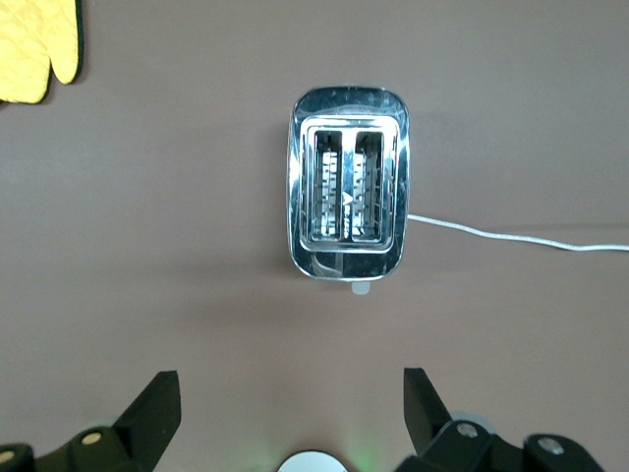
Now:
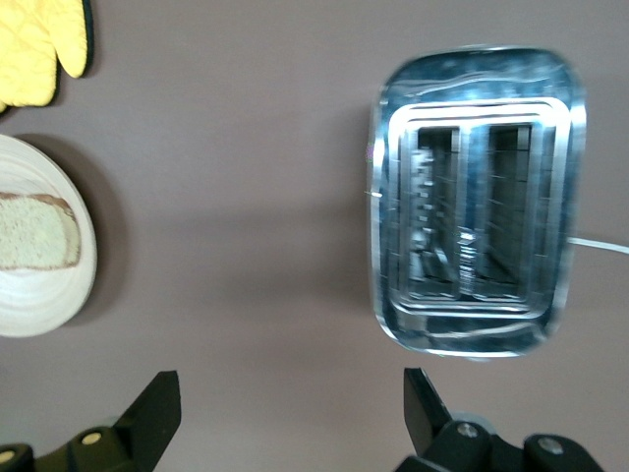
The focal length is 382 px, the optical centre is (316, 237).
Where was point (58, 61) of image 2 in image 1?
[51, 70]
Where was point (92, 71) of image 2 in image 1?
[79, 80]
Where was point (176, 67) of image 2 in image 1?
[150, 83]
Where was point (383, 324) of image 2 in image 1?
[294, 258]
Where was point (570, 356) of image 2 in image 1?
[434, 306]
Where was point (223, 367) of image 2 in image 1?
[174, 323]
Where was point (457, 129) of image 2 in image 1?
[340, 133]
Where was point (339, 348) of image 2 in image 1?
[269, 304]
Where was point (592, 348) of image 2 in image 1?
[448, 300]
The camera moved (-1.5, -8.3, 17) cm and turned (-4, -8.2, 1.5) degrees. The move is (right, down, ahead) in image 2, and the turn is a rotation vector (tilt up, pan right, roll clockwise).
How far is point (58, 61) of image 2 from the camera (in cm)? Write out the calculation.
In image 1: (51, 70)
Lens distortion: small
Without the rotation = (51, 70) rotated by (4, 8.2, -1.5) degrees = (114, 59)
Disparity in x = 114 − 58 = 56 px
Pixels from centre = 114 − 316 = -202 px
Depth = (focal length × move right − pixels from centre × move ahead) / disparity = (382 × (-1.5) − (-202) × 17) / 56 = (-573 − (-3434)) / 56 = 2861 / 56 = 51.1 cm
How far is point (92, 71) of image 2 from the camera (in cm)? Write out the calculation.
In image 1: (79, 80)
Lens distortion: small
Without the rotation = (79, 80) rotated by (4, 8.2, -1.5) degrees = (139, 66)
Disparity in x = 139 − 92 = 47 px
Pixels from centre = 139 − 316 = -177 px
Depth = (focal length × move right − pixels from centre × move ahead) / disparity = (382 × (-1.5) − (-177) × 17) / 47 = (-573 − (-3009)) / 47 = 2436 / 47 = 51.8 cm
